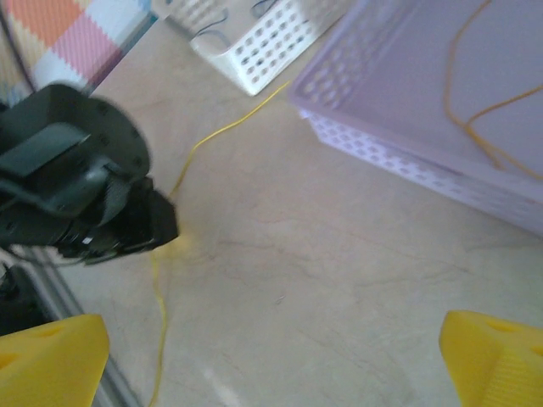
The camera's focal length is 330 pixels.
Prompt: What is the remaining forward travel for the fingers to reach the lilac basket seen at (368, 93)? Use cm.
Response: The remaining forward travel before the fingers are even with the lilac basket seen at (368, 93) is 31.3 centimetres.

Prompt: lateral offset of the white basket seen at (249, 38) from the gripper fingers? Use cm.
Response: Taken left-right from the claw, the white basket seen at (249, 38) is located 2.3 centimetres left.

Prompt: The gripper needs to line up with the lilac basket seen at (368, 93); what side-to-side move does that take? Use cm.
Response: Measured left/right from the fingertips, the lilac basket seen at (368, 93) sits 10.8 centimetres right.

